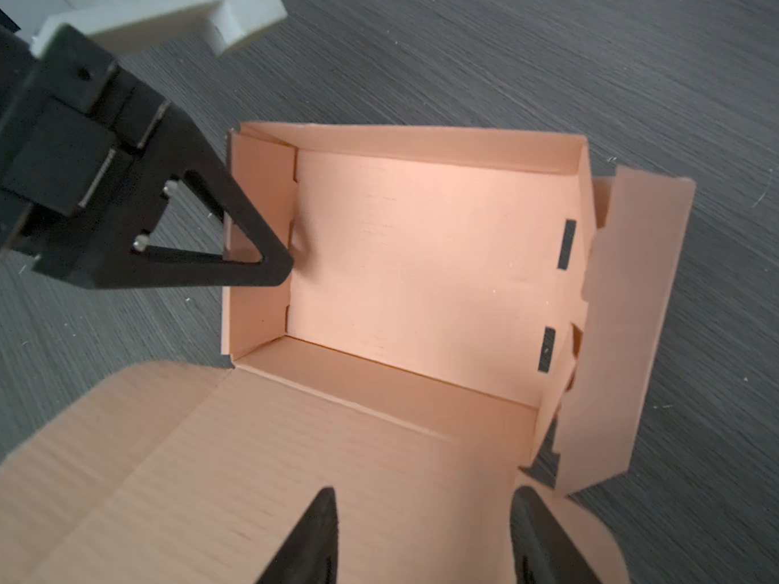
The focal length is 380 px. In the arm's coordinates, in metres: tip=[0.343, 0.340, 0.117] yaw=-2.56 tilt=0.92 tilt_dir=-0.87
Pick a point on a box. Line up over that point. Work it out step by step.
Box: at (468, 305)
Going straight down, the gripper lands at: (454, 493)
Gap right in the image ≈ 0.013 m
Gap up in the image ≈ 0.076 m
Image right, in the arm's axes = (cos(yaw), sin(yaw)) = (cos(-2.56), sin(-2.56)) = (-0.836, -0.549)
Image up, in the arm's axes = (-sin(yaw), cos(yaw)) = (0.549, -0.836)
Move = gap right × image right + gap up × image up = 0.013 × (-0.836, -0.549) + 0.076 × (0.549, -0.836) = (0.031, -0.071) m
New position = tip + move = (0.343, 0.340) + (0.031, -0.071) = (0.374, 0.269) m
Length of the move = √(0.031² + (-0.071)²) = 0.077 m
Lined up already (within 0.02 m)? 0.077 ≥ 0.02, so no
